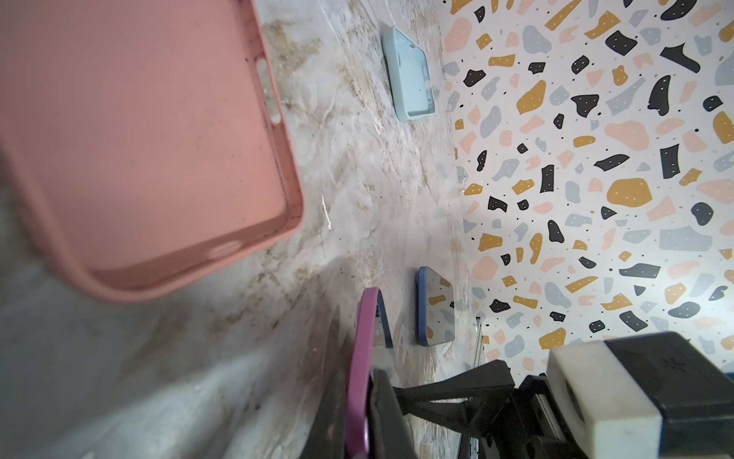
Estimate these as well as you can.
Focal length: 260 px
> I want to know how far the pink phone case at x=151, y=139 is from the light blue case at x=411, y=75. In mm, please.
293
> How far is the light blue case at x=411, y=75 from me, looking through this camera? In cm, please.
30
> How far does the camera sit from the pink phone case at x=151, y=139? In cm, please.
7
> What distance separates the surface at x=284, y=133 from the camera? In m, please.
0.11
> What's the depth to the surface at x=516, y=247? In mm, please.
594
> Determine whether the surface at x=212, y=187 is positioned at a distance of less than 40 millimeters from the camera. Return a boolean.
false
